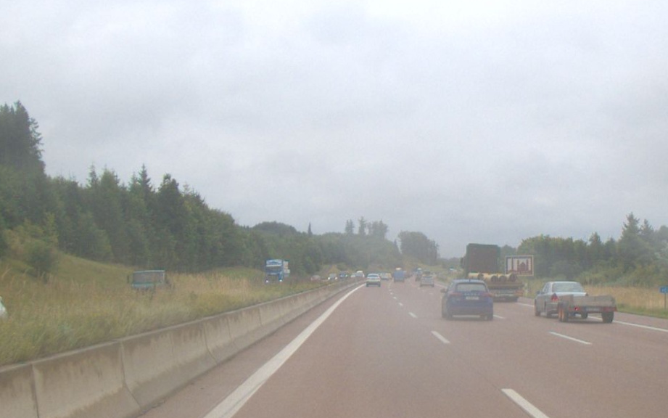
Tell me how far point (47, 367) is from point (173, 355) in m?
6.27

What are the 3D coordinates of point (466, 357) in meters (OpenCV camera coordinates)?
(2.64, 2.82, 23.11)

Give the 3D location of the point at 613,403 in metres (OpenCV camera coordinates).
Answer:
(3.54, 2.34, 14.58)

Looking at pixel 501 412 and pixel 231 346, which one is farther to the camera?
pixel 231 346

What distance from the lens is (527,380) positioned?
58.7 feet

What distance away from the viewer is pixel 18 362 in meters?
9.78

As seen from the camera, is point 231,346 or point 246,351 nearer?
point 231,346

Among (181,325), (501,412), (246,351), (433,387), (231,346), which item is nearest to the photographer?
(501,412)

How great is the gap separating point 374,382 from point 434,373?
1850 mm

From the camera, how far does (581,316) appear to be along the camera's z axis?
40.4 metres

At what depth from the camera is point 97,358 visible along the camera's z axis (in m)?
12.0

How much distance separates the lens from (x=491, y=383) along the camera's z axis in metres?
17.5

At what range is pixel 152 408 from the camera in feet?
44.7

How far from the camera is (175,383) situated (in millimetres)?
15599

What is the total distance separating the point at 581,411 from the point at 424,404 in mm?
1955

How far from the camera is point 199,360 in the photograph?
18.5m

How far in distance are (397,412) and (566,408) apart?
2.16 metres

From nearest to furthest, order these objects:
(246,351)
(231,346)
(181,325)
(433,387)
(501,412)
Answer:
(501,412)
(433,387)
(181,325)
(231,346)
(246,351)

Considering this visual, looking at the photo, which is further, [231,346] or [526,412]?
[231,346]

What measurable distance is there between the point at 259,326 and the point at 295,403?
15.3m

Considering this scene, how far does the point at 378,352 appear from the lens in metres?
24.6

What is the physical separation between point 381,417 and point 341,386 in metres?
3.76

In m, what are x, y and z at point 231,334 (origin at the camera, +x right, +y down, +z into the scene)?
(-2.05, 2.38, 23.35)
